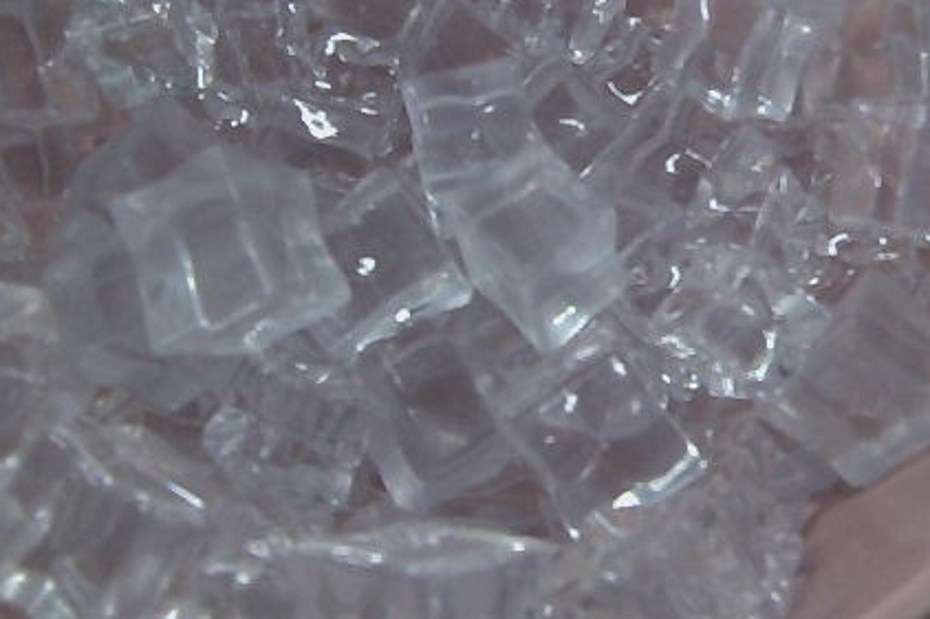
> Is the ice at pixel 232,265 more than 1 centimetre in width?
yes
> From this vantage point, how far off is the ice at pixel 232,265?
~0.149 metres
